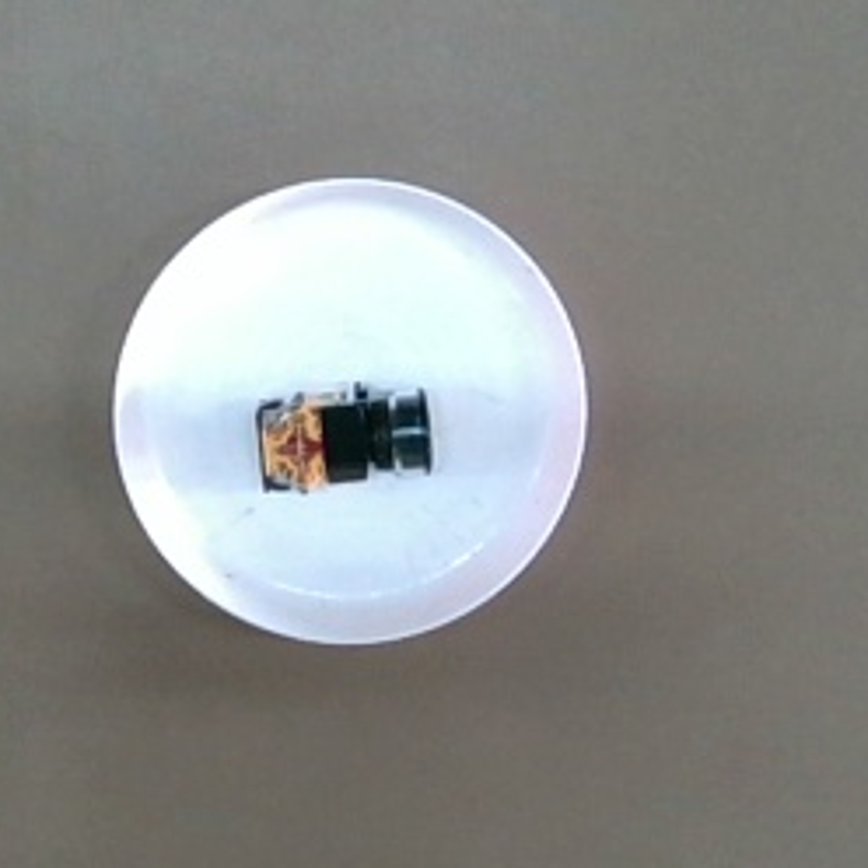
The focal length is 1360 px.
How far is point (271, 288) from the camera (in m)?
0.534
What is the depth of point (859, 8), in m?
0.521
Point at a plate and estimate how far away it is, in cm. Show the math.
Location: (330, 281)
Edges: (117, 411), (586, 411)
Size in the image = 586 − 117 = 469 px
Actual size ≈ 18.5 cm
Depth = focal length × actual size / size in the image = 1360 × 18.5 / 469 = 53.6 cm
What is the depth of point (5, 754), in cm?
57.3
